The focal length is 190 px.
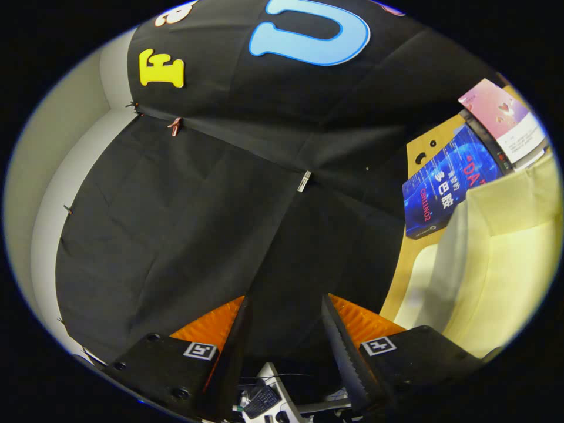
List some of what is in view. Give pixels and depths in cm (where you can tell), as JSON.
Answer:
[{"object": "dark keyboard", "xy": [261, 400]}, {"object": "smooth pale wall", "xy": [32, 175]}, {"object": "glossy blue book", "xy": [446, 188], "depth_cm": 29.3}, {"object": "pale yellow fabric", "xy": [510, 247]}, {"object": "tan board", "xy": [425, 149], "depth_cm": 47.3}]

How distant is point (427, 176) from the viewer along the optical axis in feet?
1.219

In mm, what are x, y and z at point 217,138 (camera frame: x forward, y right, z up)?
(854, -320, 413)

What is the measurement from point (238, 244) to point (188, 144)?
0.609 meters

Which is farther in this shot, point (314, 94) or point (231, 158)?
point (231, 158)

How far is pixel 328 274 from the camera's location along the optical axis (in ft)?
2.383

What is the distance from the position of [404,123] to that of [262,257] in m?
0.768

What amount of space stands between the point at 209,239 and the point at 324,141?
64.4 centimetres

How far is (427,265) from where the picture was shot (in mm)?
326

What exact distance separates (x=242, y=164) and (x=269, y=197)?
0.217 meters

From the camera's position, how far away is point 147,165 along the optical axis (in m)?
0.717

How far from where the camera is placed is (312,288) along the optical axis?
0.690 metres

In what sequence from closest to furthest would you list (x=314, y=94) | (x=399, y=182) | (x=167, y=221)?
(x=314, y=94) < (x=167, y=221) < (x=399, y=182)

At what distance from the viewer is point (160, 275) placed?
0.555 m

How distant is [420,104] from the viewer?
15.52 inches

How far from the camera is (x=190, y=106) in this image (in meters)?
0.731

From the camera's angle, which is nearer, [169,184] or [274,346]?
[274,346]

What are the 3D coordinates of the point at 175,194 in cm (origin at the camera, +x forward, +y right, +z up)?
(69.8, -43.3, 8.5)
